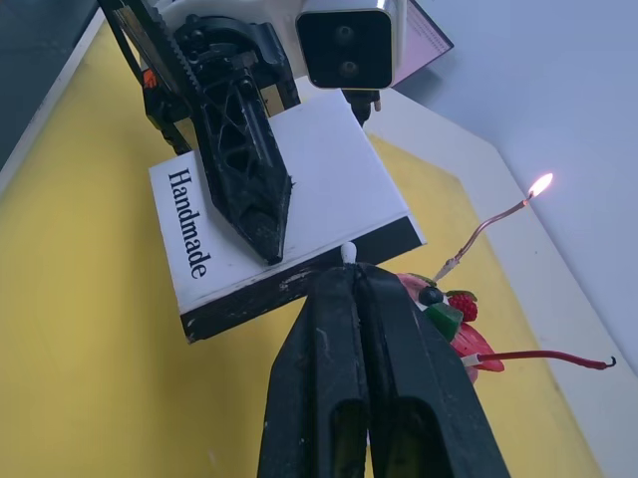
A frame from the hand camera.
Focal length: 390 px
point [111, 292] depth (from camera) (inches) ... 8.2
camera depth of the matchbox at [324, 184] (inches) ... 5.3
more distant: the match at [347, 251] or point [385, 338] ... match at [347, 251]
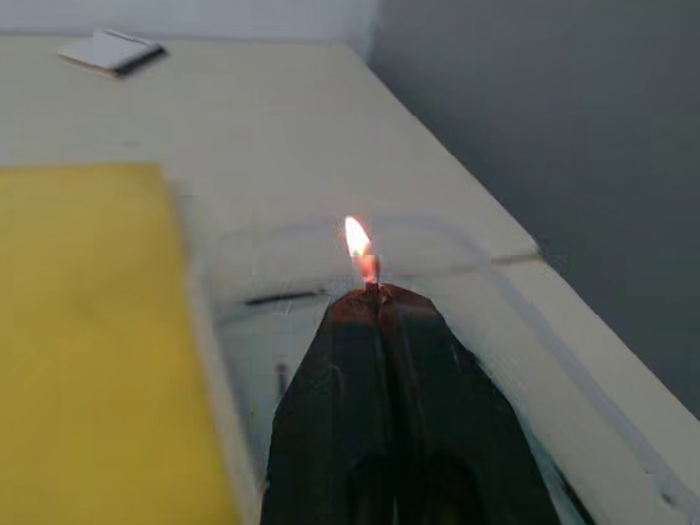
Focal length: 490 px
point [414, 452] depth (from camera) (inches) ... 2.4
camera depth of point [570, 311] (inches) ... 12.7
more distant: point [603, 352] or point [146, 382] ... point [603, 352]
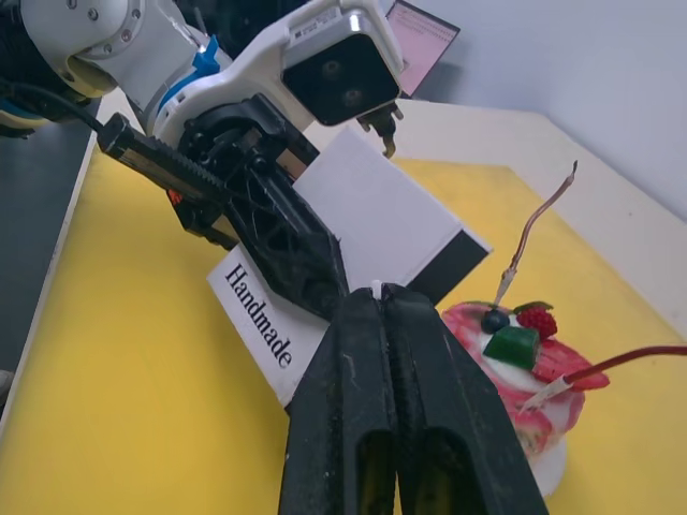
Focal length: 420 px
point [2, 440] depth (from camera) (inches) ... 7.6
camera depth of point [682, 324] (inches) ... 15.9
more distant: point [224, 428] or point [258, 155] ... point [224, 428]
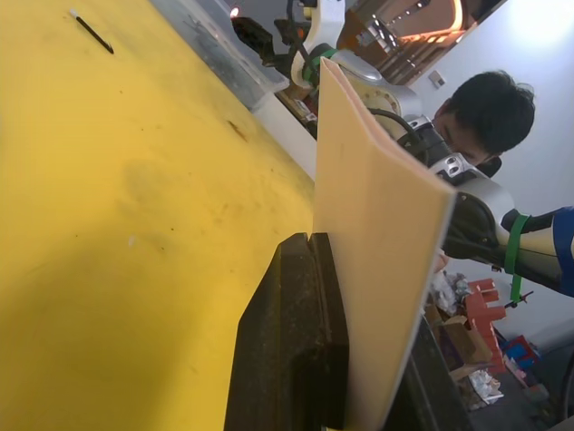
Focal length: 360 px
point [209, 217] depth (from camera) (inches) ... 9.7
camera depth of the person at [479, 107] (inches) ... 33.9
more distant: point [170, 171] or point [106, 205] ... point [170, 171]
